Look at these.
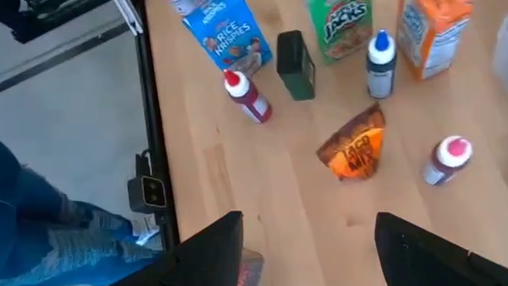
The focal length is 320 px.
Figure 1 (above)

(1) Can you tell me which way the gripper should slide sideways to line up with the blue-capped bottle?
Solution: right
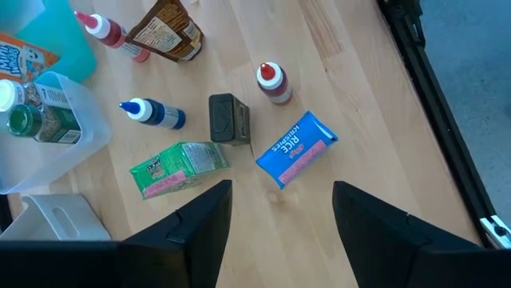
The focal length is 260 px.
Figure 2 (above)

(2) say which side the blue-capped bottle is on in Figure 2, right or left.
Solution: left
